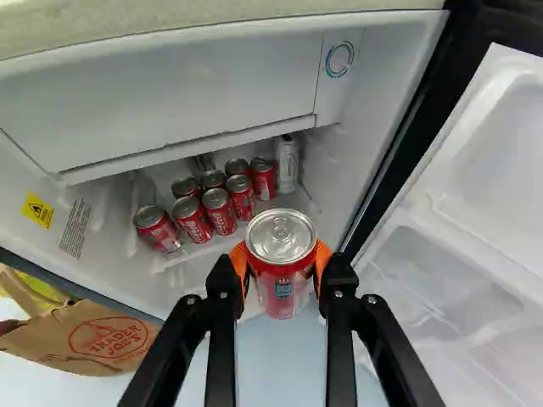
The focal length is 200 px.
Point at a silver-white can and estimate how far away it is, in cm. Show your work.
Position in the image: (288, 163)
Endpoints: (277, 164), (299, 164)
Span in pixels = 299 - 277 = 22 px
Real span ≈ 5.0 cm
Depth = focal length · real span / span in pixels = 200 · 5.0 / 22 = 45.5 cm
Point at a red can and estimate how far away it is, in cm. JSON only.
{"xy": [282, 284], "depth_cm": 15.0}
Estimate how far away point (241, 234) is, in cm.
47.8
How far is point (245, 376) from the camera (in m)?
0.618
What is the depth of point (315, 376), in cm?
61.9
